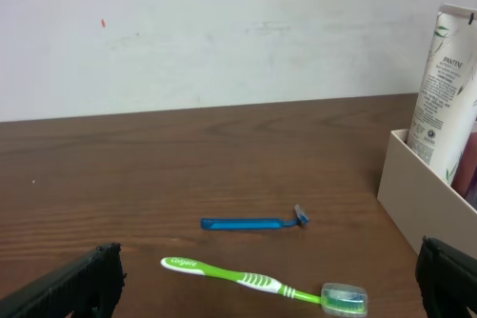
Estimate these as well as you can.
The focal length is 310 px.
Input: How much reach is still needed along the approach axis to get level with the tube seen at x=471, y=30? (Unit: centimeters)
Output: I'd say 18.1 cm.
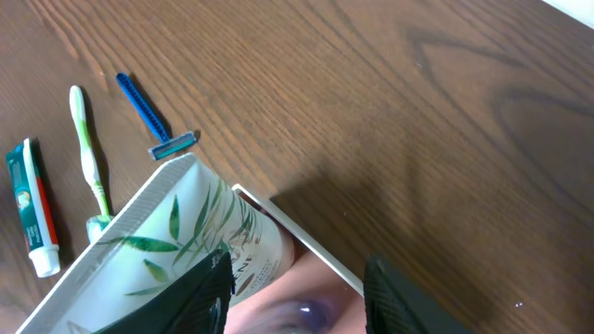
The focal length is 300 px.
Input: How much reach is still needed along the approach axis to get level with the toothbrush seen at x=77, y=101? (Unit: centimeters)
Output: I'd say 23.8 cm.
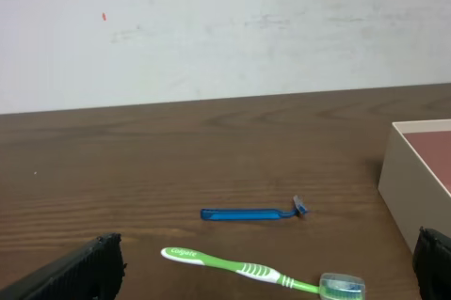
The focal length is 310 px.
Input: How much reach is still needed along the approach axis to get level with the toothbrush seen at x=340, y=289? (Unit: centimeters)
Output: I'd say 9.7 cm.
